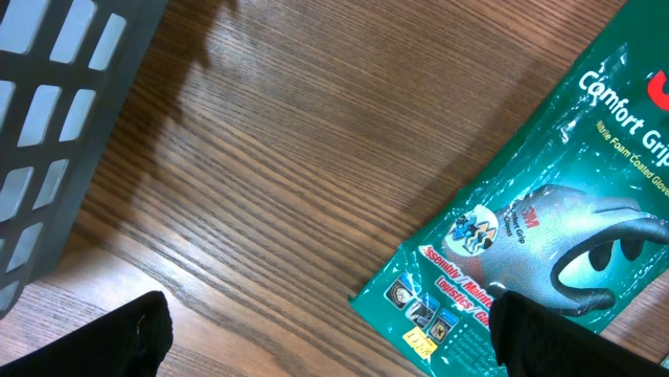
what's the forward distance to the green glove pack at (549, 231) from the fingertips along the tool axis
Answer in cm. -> Projected onto the approach axis, the distance from the fingertips to the green glove pack at (549, 231) comes to 9.6 centimeters.
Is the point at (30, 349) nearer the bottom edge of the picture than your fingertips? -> Yes.
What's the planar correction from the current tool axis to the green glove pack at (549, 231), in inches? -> Aligning the claw with the green glove pack at (549, 231) in gripper coordinates takes 4.9 inches right and 1.4 inches down.
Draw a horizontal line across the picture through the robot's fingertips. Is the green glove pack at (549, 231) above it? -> Yes.
